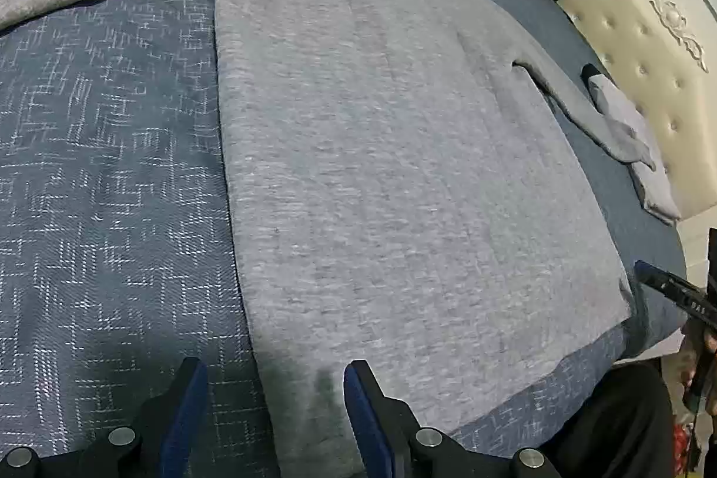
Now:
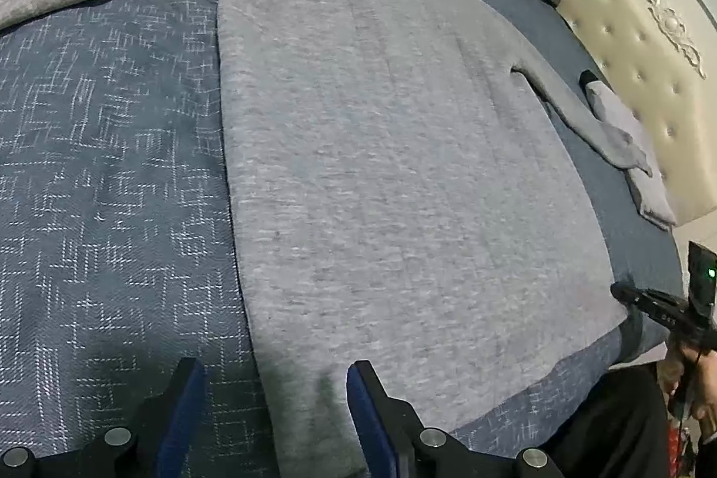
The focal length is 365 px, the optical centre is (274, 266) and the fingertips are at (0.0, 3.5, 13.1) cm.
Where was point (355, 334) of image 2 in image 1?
[357, 332]
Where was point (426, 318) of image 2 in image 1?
[428, 316]
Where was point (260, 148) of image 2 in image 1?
[259, 145]
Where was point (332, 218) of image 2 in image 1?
[333, 215]
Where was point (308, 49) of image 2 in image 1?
[307, 44]
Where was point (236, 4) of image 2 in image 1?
[233, 1]
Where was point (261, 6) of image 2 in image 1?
[259, 2]
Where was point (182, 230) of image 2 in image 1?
[180, 229]
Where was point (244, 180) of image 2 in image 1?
[243, 178]
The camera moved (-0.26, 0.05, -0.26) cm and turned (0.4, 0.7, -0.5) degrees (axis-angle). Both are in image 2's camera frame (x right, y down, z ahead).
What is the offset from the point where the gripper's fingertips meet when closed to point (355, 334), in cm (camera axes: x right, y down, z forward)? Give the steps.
In image 1: (357, 332)
Lens distortion: small
With the camera's turn undone = (357, 332) rotated by (-0.4, -0.7, 0.5) degrees = (352, 335)
Disparity in x = 352 - 355 = -3 px, too small to triangulate
Estimated depth ~ 17.1 cm
Right of the camera ~ 3.9 cm
Down from the camera ~ 3.3 cm
Offset = (right, down, depth) - fingertips = (3.9, 3.3, 17.1) - (0.0, 3.5, 13.1) = (3.9, -0.2, 4.0) cm
Would closing now pinch that exact spot? no
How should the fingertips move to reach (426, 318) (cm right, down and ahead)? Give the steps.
In image 1: (428, 316)
Lens distortion: small
With the camera's turn undone = (428, 316) rotated by (-0.4, -0.7, 0.5) degrees = (422, 320)
Disparity in x = 422 - 426 = -4 px, too small to triangulate
Estimated depth ~ 18.9 cm
Right of the camera ~ 8.4 cm
Down from the camera ~ 2.9 cm
Offset = (right, down, depth) - fingertips = (8.4, 2.9, 18.9) - (0.0, 3.5, 13.1) = (8.4, -0.6, 5.8) cm
Would closing now pinch that exact spot? no
